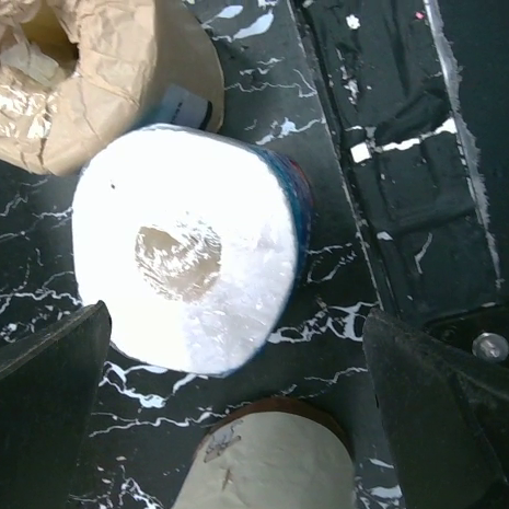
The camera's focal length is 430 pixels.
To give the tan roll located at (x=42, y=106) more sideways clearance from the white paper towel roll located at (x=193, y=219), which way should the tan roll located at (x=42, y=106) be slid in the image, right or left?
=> Left
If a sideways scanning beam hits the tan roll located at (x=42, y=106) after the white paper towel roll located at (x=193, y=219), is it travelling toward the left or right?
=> Left
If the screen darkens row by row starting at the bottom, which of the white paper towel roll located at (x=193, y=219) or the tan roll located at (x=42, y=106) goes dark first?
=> The white paper towel roll
